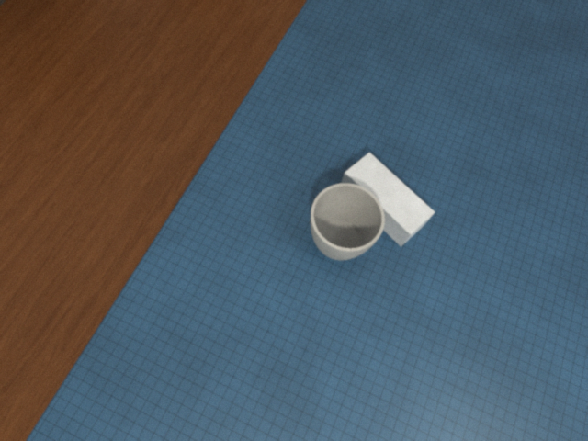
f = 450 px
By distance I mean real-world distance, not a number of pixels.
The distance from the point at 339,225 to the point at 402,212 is 6.8 centimetres.
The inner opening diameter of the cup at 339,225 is 6.4 centimetres.
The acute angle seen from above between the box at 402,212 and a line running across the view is 48 deg.
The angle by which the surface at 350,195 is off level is 84 deg.
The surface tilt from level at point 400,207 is 0 deg.
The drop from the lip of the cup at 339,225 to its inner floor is 5.8 centimetres.
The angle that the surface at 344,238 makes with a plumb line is 90 deg.
